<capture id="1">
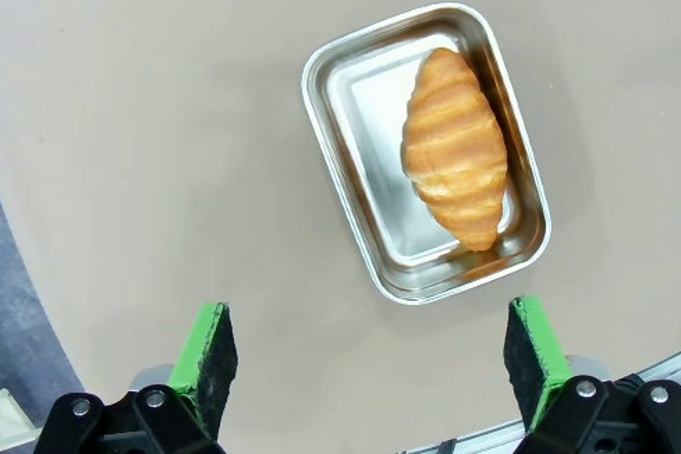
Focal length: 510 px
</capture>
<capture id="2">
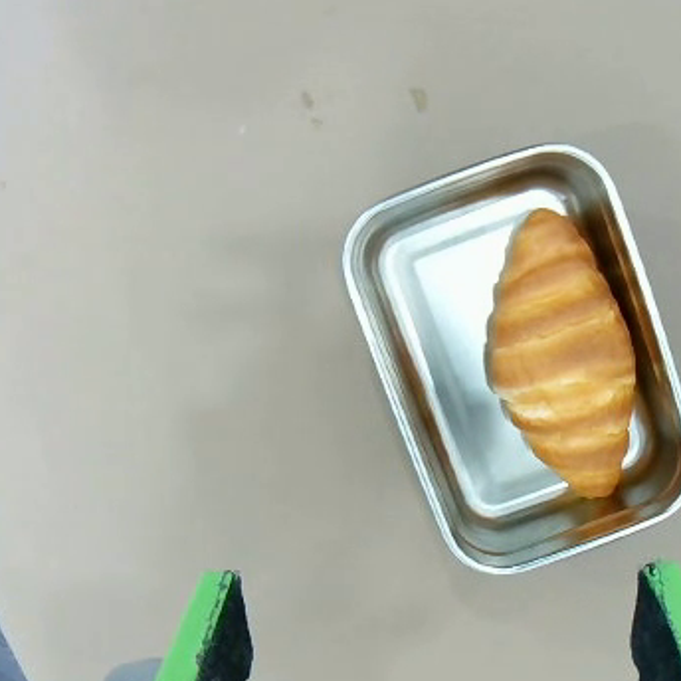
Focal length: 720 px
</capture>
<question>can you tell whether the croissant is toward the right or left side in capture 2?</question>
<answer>Right</answer>
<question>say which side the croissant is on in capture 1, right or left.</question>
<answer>Right</answer>
